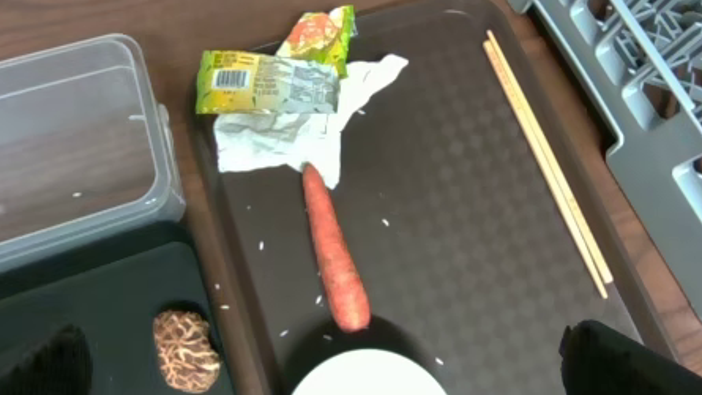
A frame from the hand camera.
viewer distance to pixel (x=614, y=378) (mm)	84
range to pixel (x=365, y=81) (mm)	433
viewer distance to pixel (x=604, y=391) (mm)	87
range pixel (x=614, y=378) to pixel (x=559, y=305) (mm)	355
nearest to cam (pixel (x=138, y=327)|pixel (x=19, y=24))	pixel (x=138, y=327)
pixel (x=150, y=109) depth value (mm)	338
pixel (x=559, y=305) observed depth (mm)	413
